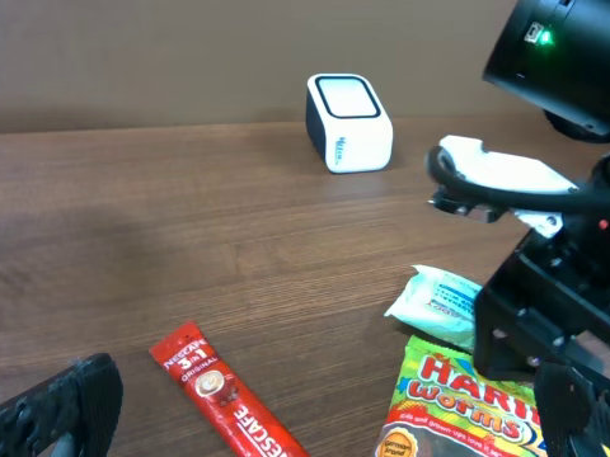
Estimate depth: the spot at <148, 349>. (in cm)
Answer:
29.3
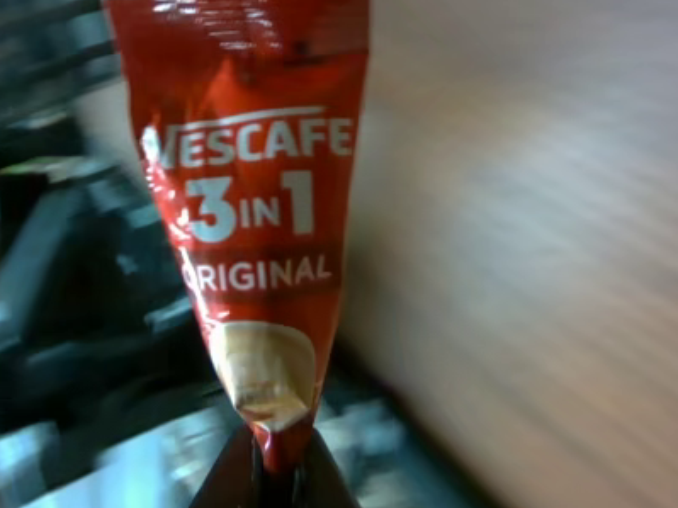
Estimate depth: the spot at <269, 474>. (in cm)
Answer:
7.6
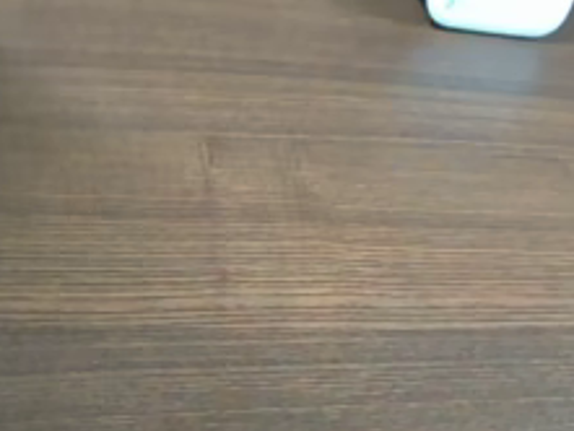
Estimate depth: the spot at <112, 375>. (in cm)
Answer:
25.5
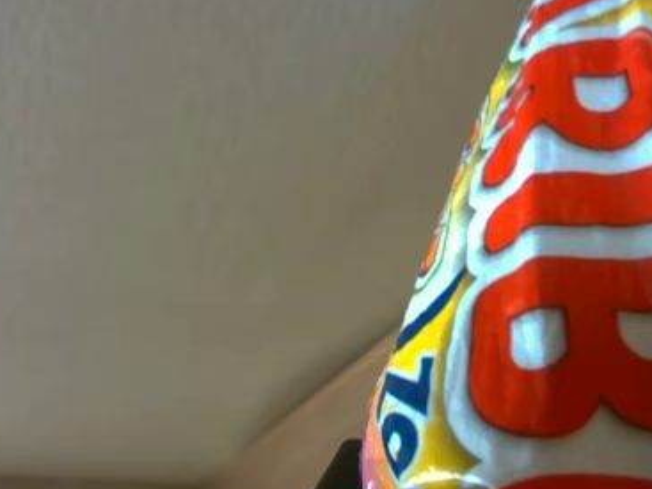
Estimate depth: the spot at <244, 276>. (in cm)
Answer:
36.8
